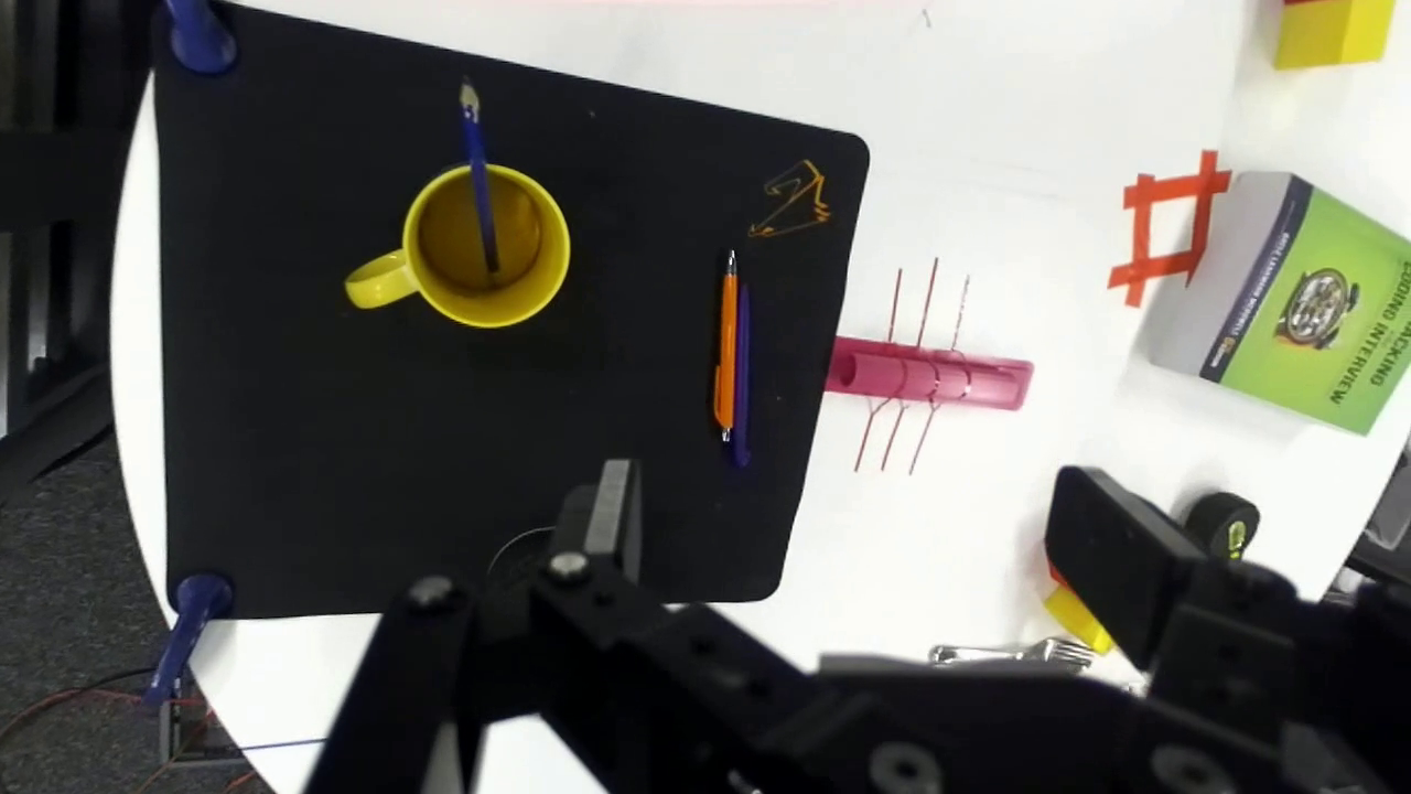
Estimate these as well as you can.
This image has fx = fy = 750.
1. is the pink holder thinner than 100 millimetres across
yes
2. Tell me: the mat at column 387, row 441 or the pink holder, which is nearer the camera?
mat
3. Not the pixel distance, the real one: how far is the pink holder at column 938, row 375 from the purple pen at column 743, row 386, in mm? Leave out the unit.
156
